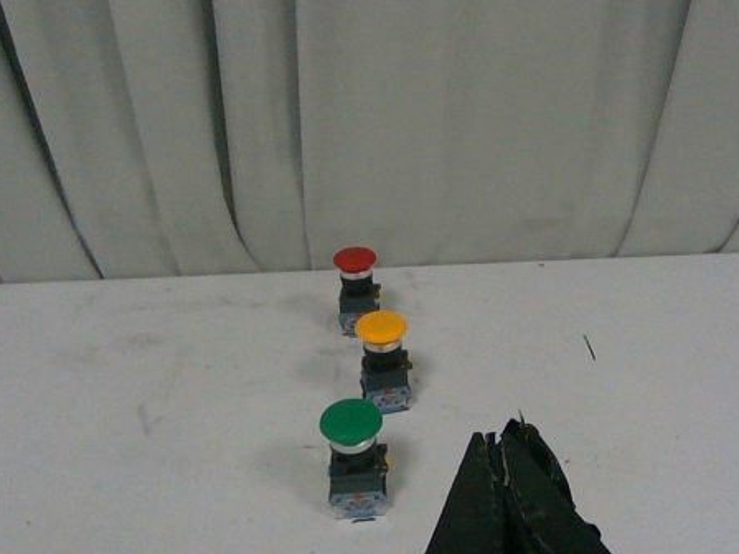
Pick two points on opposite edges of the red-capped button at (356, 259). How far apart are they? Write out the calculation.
True span ≈ 3.7 cm
Endpoints: (334, 259), (375, 259)
Span in the image = 375 − 334 = 41 px
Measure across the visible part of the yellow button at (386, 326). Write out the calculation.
True span ≈ 3.8 cm
Endpoints: (356, 332), (406, 323)
Span in the image = √((406 − 356)² + (332 − 323)²) = 51 px
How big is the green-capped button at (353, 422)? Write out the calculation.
True span ≈ 3.7 cm
Endpoints: (320, 422), (381, 422)
Span in the image = 381 − 320 = 61 px
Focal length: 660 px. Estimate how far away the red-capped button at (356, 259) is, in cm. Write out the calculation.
Depth = focal length × true span / span in the image = 660 × 3.7 / 41 = 59.6 cm
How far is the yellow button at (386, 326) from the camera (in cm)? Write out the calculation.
Depth = focal length × true span / span in the image = 660 × 3.8 / 51 = 49.2 cm
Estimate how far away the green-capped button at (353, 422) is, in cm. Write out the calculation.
Depth = focal length × true span / span in the image = 660 × 3.7 / 61 = 40.0 cm
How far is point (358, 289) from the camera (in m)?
0.59
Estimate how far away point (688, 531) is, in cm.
41.2
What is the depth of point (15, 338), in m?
0.62
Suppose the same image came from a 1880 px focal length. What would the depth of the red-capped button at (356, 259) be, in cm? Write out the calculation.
Depth = focal length × true span / span in the image = 1880 × 3.7 / 41 = 169.7 cm
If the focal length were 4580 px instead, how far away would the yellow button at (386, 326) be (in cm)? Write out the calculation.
Depth = focal length × true span / span in the image = 4580 × 3.8 / 51 = 341.3 cm
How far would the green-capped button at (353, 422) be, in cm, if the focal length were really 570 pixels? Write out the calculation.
Depth = focal length × true span / span in the image = 570 × 3.7 / 61 = 34.6 cm
